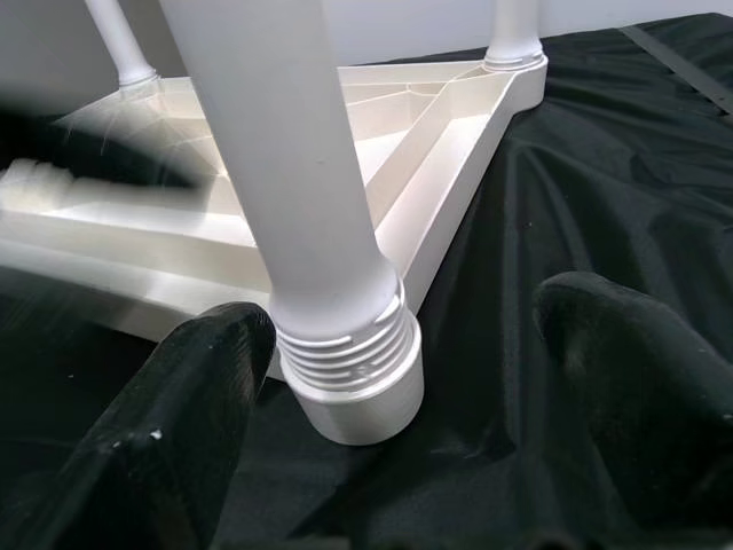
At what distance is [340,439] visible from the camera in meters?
0.15

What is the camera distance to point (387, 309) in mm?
133

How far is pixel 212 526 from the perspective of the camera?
70 millimetres

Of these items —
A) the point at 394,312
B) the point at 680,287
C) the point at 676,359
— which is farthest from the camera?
the point at 680,287

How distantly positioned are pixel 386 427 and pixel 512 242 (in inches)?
4.90

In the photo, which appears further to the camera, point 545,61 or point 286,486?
point 545,61

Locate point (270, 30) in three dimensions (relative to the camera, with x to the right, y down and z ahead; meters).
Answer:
(-0.018, -0.046, 0.088)

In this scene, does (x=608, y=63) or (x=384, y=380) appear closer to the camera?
(x=384, y=380)

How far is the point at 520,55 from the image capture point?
1.025 feet

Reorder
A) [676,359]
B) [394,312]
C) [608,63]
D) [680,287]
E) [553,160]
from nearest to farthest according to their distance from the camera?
[676,359] → [394,312] → [680,287] → [553,160] → [608,63]

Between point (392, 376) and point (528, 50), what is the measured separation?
26.9 cm

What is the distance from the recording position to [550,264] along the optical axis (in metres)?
0.22

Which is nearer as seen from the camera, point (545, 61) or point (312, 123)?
point (312, 123)

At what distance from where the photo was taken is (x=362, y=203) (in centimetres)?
12.5

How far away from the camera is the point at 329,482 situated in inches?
5.79

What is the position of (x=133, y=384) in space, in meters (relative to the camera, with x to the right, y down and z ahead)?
(-0.034, 0.016, 0.066)

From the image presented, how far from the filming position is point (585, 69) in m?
0.43

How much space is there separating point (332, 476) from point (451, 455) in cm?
3.9

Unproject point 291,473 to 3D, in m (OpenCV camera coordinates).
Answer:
(-0.025, 0.066, 0.151)

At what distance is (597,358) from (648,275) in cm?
14.7

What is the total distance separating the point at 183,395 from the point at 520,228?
0.21m

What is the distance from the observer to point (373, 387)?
0.452 feet

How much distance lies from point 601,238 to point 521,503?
14.2 centimetres
